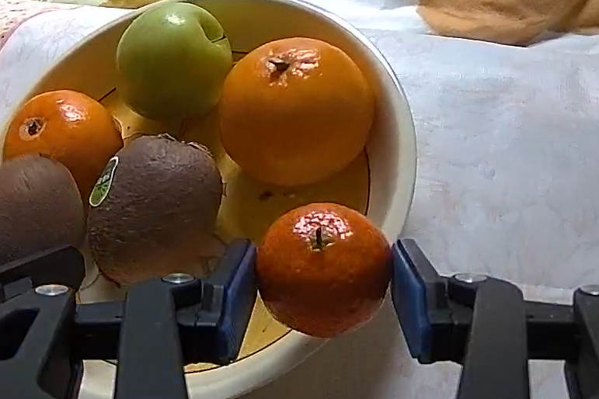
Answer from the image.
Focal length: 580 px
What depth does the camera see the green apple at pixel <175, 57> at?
Looks like 244 mm.
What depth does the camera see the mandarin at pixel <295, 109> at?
Looks like 213 mm.
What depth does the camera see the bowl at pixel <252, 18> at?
Looks like 281 mm.
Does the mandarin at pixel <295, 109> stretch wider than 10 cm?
No.
